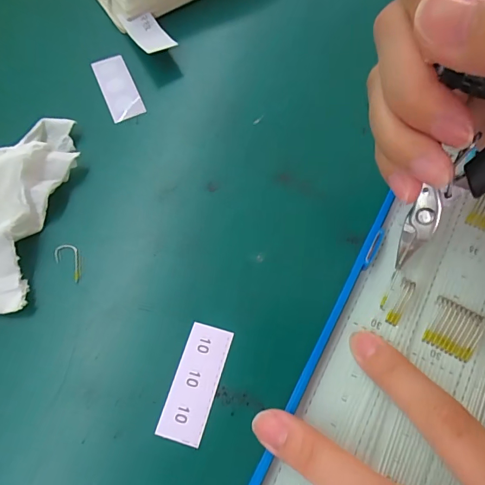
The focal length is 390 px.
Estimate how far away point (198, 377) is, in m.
0.16
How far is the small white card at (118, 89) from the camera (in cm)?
22.4
